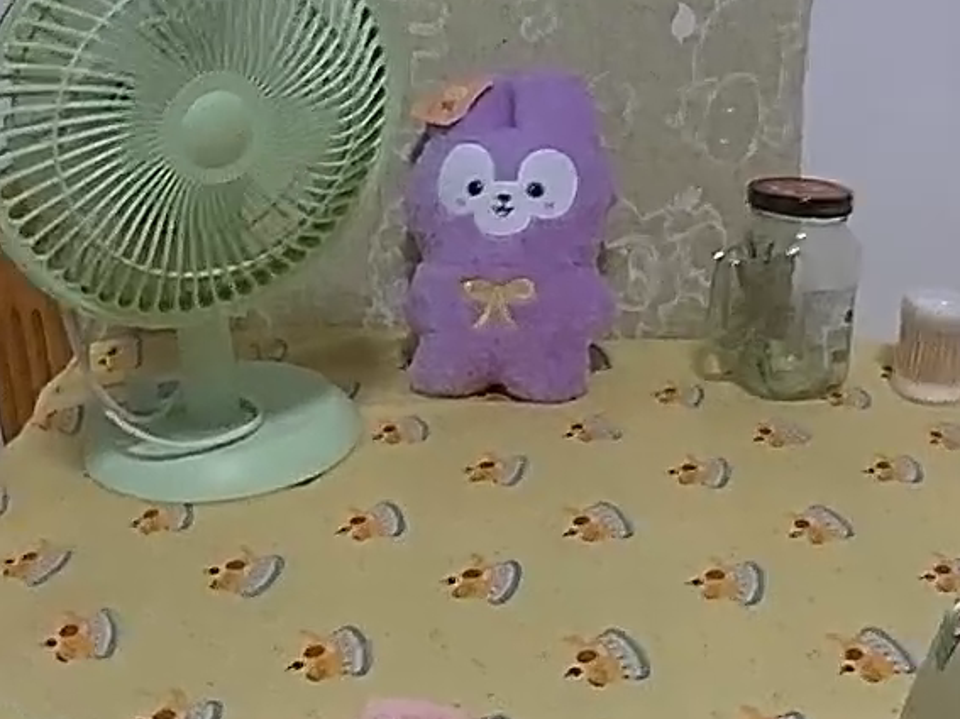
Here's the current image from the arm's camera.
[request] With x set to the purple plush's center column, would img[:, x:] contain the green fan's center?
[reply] no
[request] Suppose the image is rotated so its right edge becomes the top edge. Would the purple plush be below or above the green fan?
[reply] above
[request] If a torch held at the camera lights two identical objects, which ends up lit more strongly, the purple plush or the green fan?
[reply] the green fan
